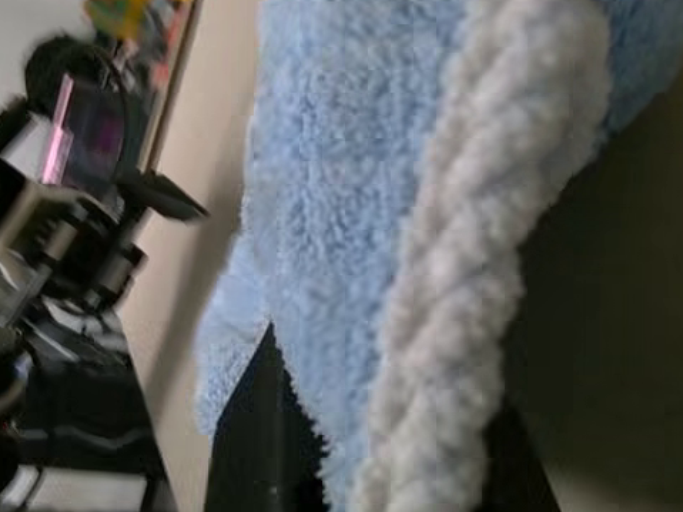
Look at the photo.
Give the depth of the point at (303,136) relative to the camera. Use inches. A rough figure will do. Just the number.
3

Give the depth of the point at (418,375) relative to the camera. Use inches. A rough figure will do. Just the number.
2

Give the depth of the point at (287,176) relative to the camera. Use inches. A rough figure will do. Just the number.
3

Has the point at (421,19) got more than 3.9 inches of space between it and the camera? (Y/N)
N

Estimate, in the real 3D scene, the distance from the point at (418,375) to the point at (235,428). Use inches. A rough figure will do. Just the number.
1

